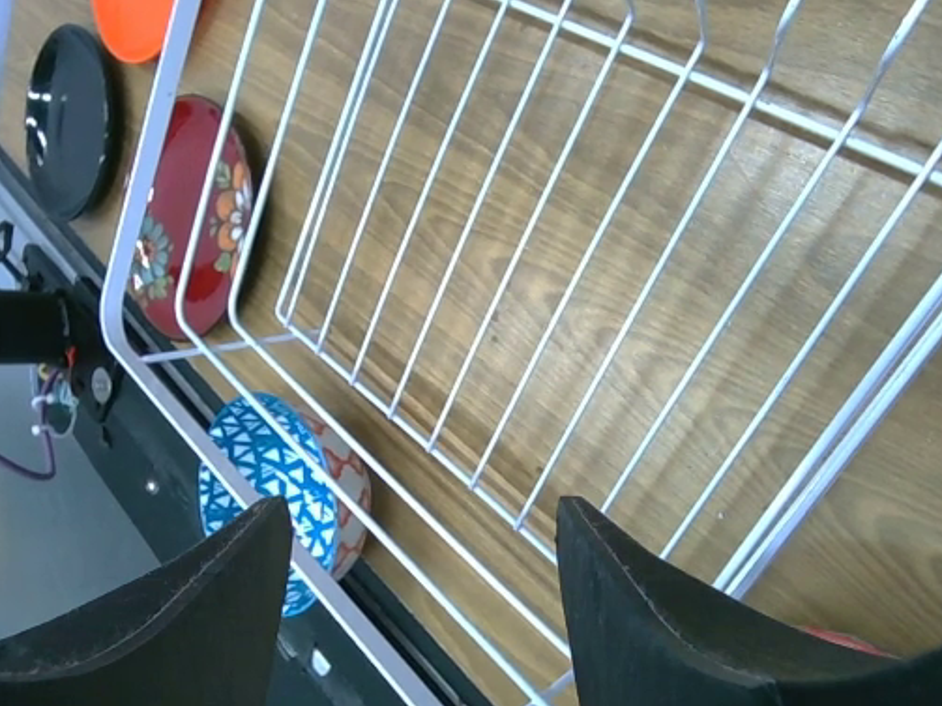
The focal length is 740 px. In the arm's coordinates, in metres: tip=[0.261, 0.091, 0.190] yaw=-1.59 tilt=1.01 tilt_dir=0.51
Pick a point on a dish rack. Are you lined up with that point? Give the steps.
Dish rack: pixel (547, 14)
Going straight down, the gripper lands at: (723, 445)
Offset right in the picture ≈ -0.075 m
Offset up in the picture ≈ 0.186 m
Picture right, in the arm's axes = (cos(yaw), sin(yaw)) = (cos(-1.59), sin(-1.59)) = (-0.019, -1.000)
Picture up, in the arm's axes = (-sin(yaw), cos(yaw)) = (1.000, -0.019)
Move = offset right × picture right + offset up × picture up = -0.075 × (-0.019, -1.000) + 0.186 × (1.000, -0.019) = (0.187, 0.071) m
Goal = tip + move = (0.261, 0.091) + (0.187, 0.071) = (0.448, 0.162) m
Distance to move = √(0.187² + 0.071²) = 0.200 m
Lined up (within 0.02 m)? 0.200 ≥ 0.02, so no
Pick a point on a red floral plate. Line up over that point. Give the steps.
Red floral plate: pixel (190, 141)
Going straight down, the gripper lands at: (723, 445)
Offset right in the picture ≈ -0.346 m
Offset up in the picture ≈ 0.185 m
Picture right, in the arm's axes = (cos(yaw), sin(yaw)) = (cos(-1.59), sin(-1.59)) = (-0.019, -1.000)
Picture up, in the arm's axes = (-sin(yaw), cos(yaw)) = (1.000, -0.019)
Move = offset right × picture right + offset up × picture up = -0.346 × (-0.019, -1.000) + 0.185 × (1.000, -0.019) = (0.192, 0.342) m
Goal = tip + move = (0.261, 0.091) + (0.192, 0.342) = (0.453, 0.433) m
Distance to move = √(0.192² + 0.342²) = 0.392 m
Lined up to begin with (within 0.02 m)? 0.392 ≥ 0.02, so no
